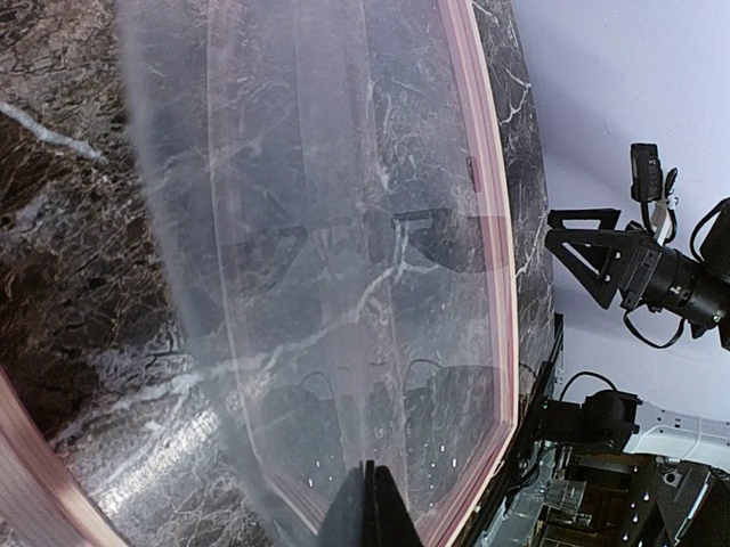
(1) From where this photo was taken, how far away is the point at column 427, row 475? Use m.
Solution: 0.249 m
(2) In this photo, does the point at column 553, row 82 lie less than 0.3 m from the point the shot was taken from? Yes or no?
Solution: No
